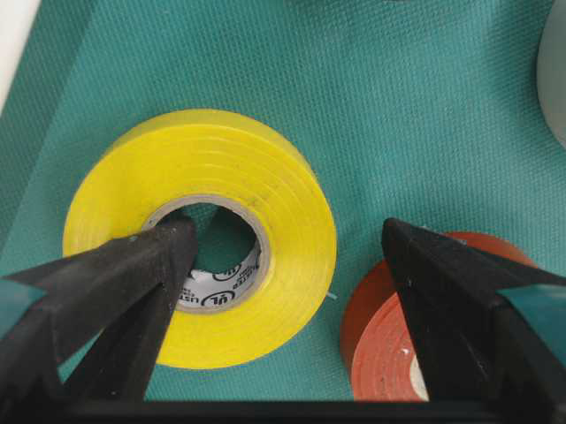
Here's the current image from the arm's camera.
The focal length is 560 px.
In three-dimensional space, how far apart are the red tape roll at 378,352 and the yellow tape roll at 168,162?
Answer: The distance of the red tape roll at 378,352 from the yellow tape roll at 168,162 is about 0.087 m.
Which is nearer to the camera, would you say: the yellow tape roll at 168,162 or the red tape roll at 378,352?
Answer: Measured from the camera, the closer of the yellow tape roll at 168,162 and the red tape roll at 378,352 is the yellow tape roll.
